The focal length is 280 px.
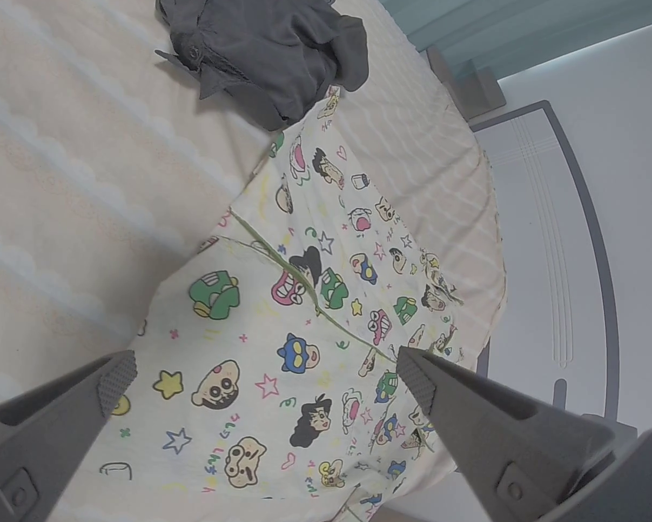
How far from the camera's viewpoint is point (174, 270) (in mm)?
195

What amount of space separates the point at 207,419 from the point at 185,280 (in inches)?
4.63

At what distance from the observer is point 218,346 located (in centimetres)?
21.8

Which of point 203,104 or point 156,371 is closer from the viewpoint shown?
point 156,371

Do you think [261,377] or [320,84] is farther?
[320,84]

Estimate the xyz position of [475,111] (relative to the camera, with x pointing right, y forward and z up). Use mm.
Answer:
(814, 1277, 733)

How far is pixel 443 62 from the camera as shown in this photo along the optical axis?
4.233ft

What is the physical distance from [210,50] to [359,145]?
0.30m

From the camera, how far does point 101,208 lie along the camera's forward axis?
0.506ft

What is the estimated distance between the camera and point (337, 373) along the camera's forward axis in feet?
1.08

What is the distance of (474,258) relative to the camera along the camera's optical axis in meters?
0.67

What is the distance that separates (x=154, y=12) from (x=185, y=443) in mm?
409

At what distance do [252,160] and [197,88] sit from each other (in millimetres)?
91

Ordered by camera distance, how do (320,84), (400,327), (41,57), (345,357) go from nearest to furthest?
(41,57)
(320,84)
(345,357)
(400,327)

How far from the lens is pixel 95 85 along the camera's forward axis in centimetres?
14.4

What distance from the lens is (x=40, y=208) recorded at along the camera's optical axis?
12.0 cm

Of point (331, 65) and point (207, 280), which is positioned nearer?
point (207, 280)

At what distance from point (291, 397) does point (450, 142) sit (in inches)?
31.93

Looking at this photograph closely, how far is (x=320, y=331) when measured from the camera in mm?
316

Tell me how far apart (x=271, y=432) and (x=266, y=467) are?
37mm

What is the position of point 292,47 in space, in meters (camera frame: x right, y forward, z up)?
(-0.024, 0.216, 0.200)

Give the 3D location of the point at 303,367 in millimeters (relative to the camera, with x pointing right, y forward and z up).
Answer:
(-21, 292, -113)

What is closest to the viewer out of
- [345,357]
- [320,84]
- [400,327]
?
[320,84]
